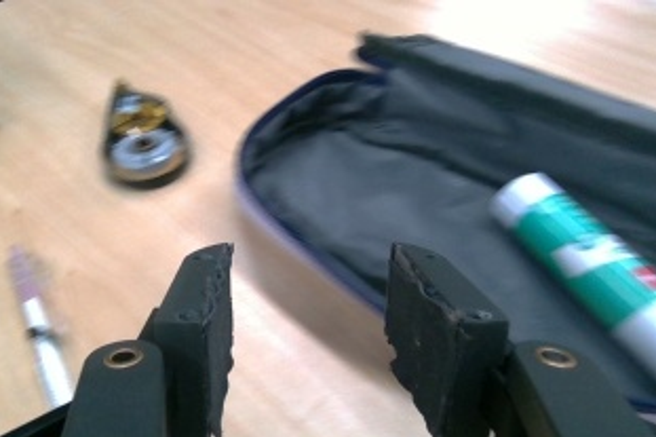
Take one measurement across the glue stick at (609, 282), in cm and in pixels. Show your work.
Actual span ≈ 2.7 cm
Edges: (584, 308), (636, 255)
Span in the image = √((636 - 584)² + (308 - 255)²) = 74 px
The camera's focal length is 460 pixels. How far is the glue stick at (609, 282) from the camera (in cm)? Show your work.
Distance = focal length × actual span / span in the image = 460 × 2.7 / 74 = 16.8 cm
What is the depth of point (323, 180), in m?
0.231
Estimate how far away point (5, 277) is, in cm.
21.8
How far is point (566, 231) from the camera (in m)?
0.184
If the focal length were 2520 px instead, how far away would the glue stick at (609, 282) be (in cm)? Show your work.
Distance = focal length × actual span / span in the image = 2520 × 2.7 / 74 = 91.9 cm
